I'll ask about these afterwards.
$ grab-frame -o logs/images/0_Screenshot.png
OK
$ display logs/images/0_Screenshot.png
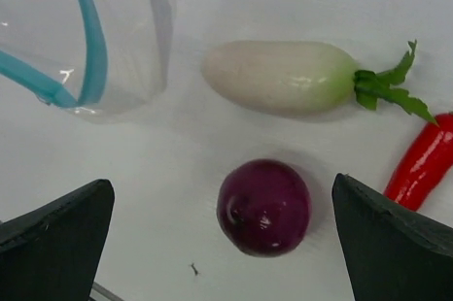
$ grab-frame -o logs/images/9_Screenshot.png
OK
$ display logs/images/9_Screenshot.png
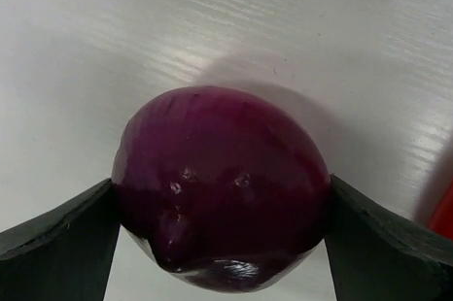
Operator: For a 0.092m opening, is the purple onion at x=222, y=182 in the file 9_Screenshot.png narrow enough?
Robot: Yes
